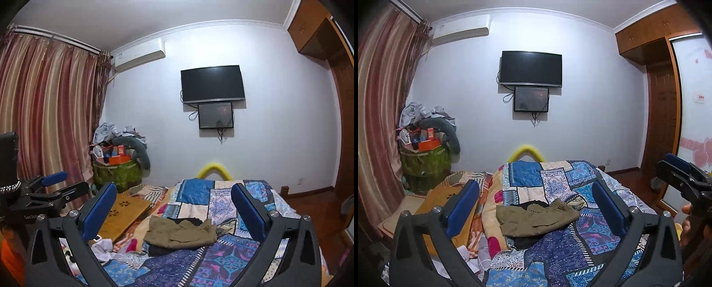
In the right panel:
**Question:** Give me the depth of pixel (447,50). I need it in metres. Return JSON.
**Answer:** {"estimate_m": 1.24}

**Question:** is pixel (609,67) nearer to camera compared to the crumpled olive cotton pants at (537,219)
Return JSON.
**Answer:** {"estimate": false}

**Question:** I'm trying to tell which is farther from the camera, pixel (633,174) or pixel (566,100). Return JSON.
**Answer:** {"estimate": "pixel (633,174)"}

